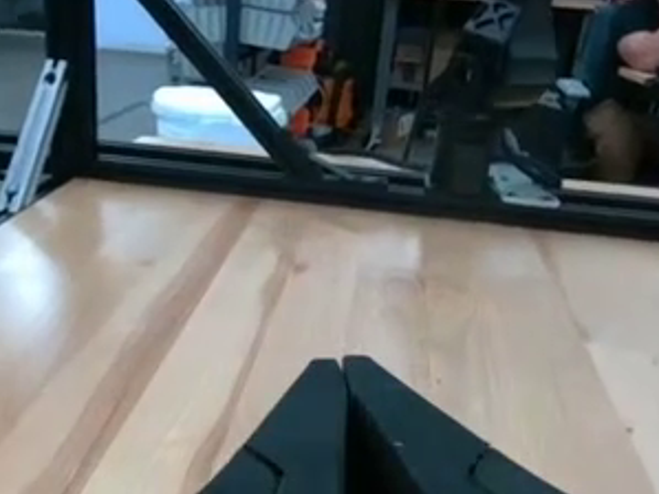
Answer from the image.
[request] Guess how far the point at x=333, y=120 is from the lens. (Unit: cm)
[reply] about 364.4 centimetres
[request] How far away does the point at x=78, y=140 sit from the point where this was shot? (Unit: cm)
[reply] about 64.9 centimetres
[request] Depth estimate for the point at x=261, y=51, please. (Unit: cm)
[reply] about 297.1 centimetres
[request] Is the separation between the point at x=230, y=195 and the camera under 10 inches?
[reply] no
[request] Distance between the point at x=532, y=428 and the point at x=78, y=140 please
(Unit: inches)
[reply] about 19.1 inches
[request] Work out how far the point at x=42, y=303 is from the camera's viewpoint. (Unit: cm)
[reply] about 41.9 centimetres
